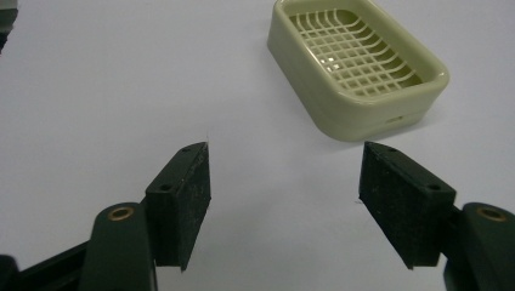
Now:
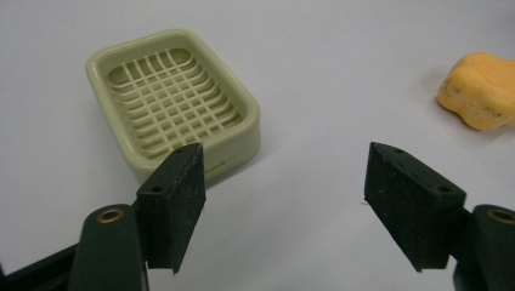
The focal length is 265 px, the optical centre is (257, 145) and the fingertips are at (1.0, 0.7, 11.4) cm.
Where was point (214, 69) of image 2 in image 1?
[390, 32]
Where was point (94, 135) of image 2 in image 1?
[267, 72]
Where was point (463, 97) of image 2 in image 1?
out of view
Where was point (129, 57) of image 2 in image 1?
[303, 9]
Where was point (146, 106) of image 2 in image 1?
[323, 54]
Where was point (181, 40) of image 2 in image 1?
[350, 1]
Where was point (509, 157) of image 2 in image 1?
out of view
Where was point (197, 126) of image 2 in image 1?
[374, 80]
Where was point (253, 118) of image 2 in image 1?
[440, 82]
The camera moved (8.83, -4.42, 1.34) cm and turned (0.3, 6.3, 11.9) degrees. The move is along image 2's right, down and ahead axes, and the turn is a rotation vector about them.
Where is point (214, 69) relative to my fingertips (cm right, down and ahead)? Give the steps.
Match in image 1: (390, 32)
Lens distortion: small
With the camera's turn undone = (390, 32) rotated by (-0.3, -6.3, -11.9) degrees = (331, 17)
Parallax in x = 331 - 214 = 117 px
Pixels from centre = 331 - 257 = 74 px
Depth = (focal length * move right - pixels from centre * move ahead) / parallax = (265 * 8.83 - 74 * 1.34) / 117 = (2339.95 - 99.16) / 117 = 2240.79 / 117 = 19.2 cm
Right of the camera = (x - centre x) * depth / focal length = (214 - 257) * 19.2 / 265 = -3.1 cm
Down from the camera = (y - centre y) * depth / focal length = (69 - 145) * 19.2 / 265 = -5.5 cm
Offset = (right, down, depth) - fingertips = (-3.1, -5.5, 19.2) - (1.0, 0.7, 11.4) = (-4.1, -6.2, 7.8) cm
Between the fingers? no
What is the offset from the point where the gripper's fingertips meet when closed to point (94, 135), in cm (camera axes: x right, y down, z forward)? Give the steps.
Match in image 1: (267, 72)
Lens distortion: small
With the camera's turn undone = (267, 72) rotated by (-0.3, -6.3, -11.9) degrees = (223, 76)
Parallax in x = 223 - 94 = 129 px
Pixels from centre = 223 - 257 = -34 px
Depth = (focal length * move right - pixels from centre * move ahead) / parallax = (265 * 8.83 - (-34) * 1.34) / 129 = (2339.95 - (-45.56)) / 129 = 2385.51 / 129 = 18.5 cm
Right of the camera = (x - centre x) * depth / focal length = (94 - 257) * 18.5 / 265 = -11.4 cm
Down from the camera = (y - centre y) * depth / focal length = (135 - 145) * 18.5 / 265 = -0.7 cm
Offset = (right, down, depth) - fingertips = (-11.4, -0.7, 18.5) - (1.0, 0.7, 11.4) = (-12.4, -1.4, 7.1) cm
Between the fingers? no
